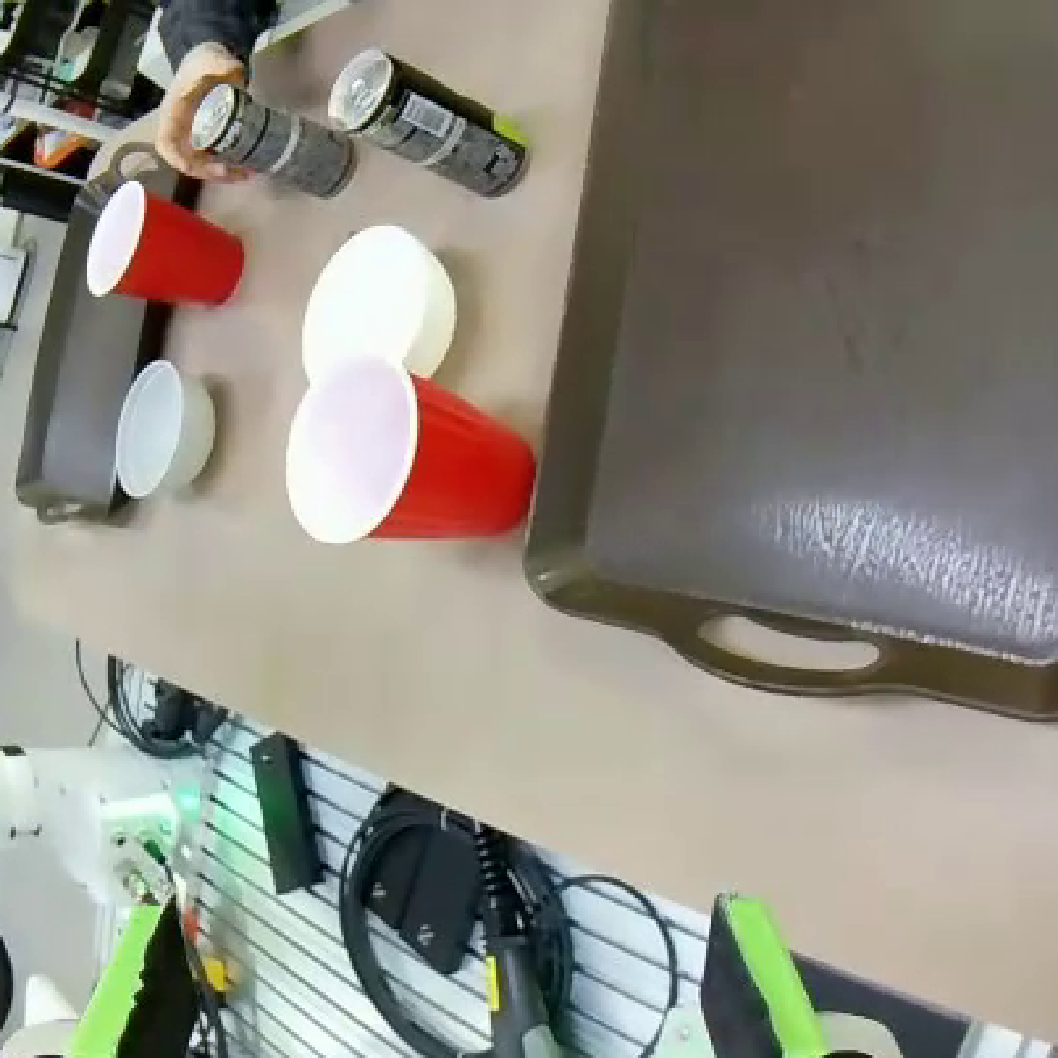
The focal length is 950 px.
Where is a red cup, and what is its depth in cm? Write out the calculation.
Location: (471, 484)
Edges: (410, 376), (410, 536)
Size in the image = 536 − 376 = 160 px
Real size ≈ 7.9 cm
Distance = focal length × real size ÷ size in the image = 950 × 7.9 ÷ 160 = 46.9 cm
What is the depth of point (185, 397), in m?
0.710
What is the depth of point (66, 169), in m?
3.271
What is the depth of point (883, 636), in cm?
36.5
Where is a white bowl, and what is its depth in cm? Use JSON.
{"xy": [164, 447], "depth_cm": 72.6}
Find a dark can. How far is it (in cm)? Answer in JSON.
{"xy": [384, 98], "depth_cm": 44.4}
